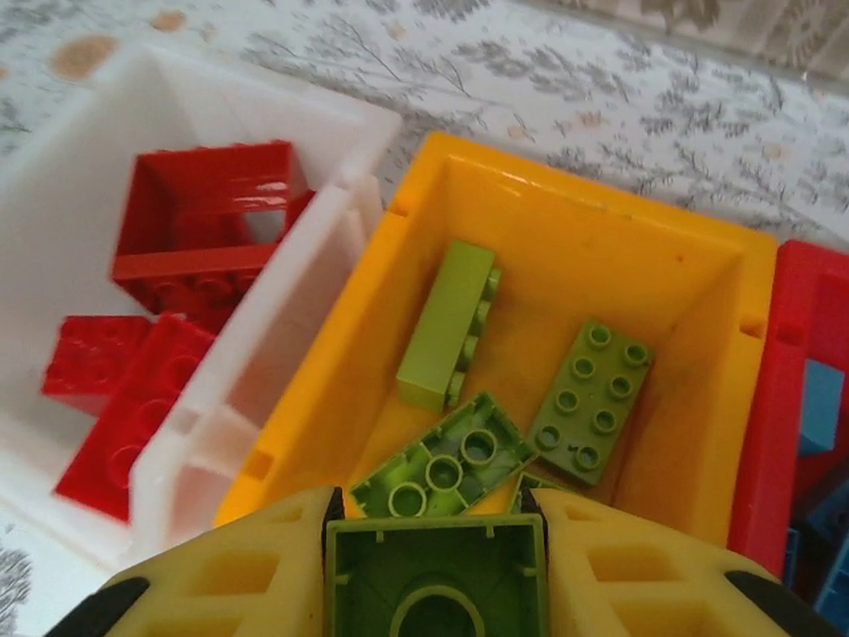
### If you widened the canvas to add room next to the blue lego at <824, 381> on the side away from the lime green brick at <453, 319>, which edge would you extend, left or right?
right

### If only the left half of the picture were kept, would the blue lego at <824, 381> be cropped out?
yes

